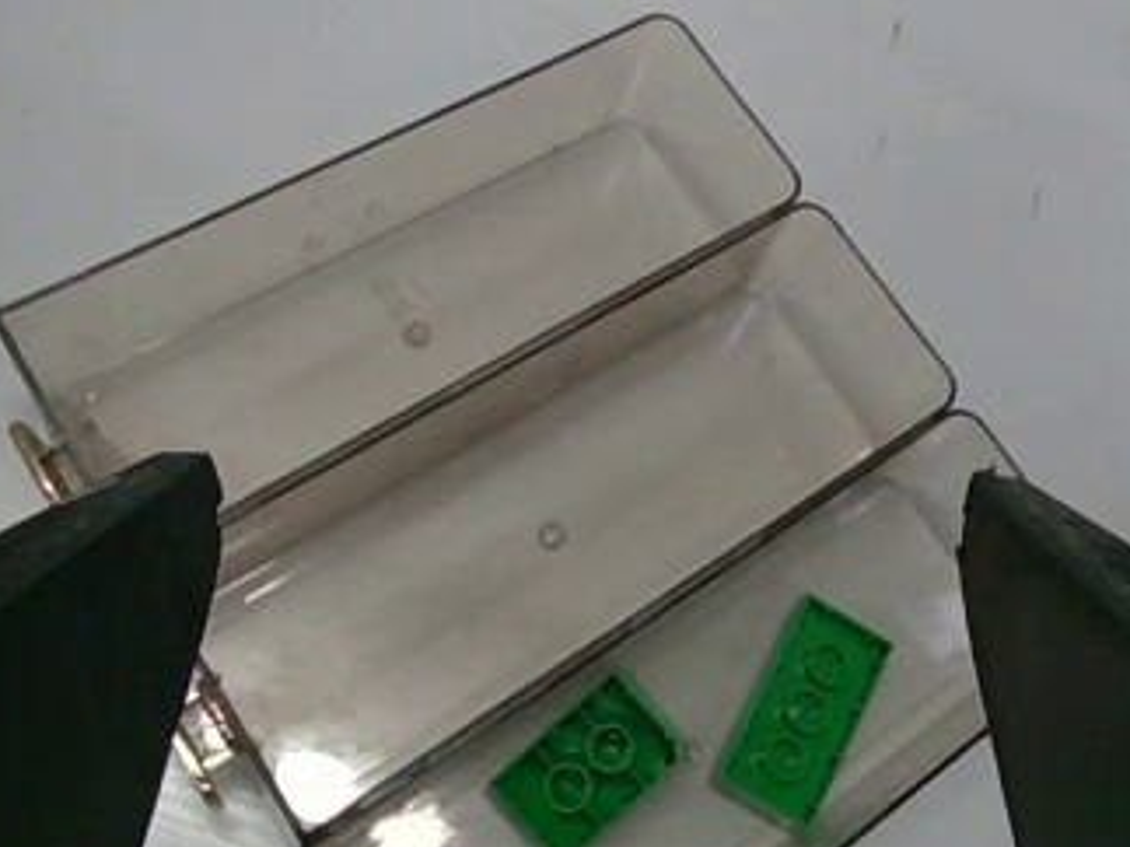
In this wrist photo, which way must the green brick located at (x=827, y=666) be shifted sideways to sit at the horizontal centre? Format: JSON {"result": "left"}
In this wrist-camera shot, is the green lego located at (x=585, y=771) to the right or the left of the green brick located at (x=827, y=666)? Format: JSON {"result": "left"}
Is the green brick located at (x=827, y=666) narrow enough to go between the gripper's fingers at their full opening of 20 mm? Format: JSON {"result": false}
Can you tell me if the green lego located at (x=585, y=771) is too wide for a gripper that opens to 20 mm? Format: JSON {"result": true}
